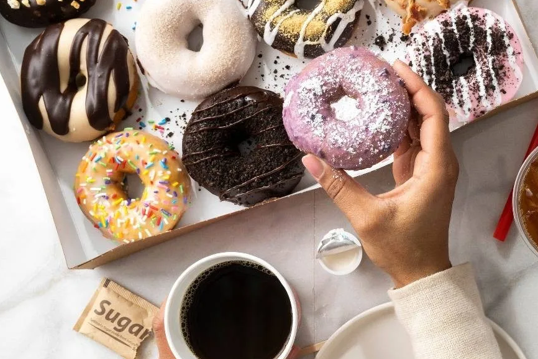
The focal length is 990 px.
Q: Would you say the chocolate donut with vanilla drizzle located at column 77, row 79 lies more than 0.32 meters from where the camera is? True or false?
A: True.
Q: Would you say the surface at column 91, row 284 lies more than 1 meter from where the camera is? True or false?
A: False.
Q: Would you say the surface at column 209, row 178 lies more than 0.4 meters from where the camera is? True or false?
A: True.
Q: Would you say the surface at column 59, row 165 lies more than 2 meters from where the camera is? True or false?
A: False.
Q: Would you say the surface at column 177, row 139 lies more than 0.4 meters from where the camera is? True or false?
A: True.
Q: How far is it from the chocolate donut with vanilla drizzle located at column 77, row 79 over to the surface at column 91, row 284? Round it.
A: 0.15 meters.
